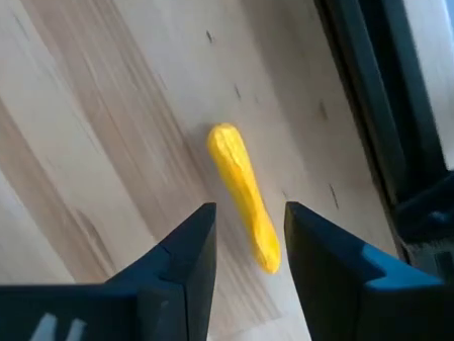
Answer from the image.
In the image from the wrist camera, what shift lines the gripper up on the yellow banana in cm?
0.5 centimetres to the left and 0.2 centimetres up
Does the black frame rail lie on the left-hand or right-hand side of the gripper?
Right
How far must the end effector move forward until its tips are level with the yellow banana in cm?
2.6 centimetres
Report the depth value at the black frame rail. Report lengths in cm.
11.4 centimetres
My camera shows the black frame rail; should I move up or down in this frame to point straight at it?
Up
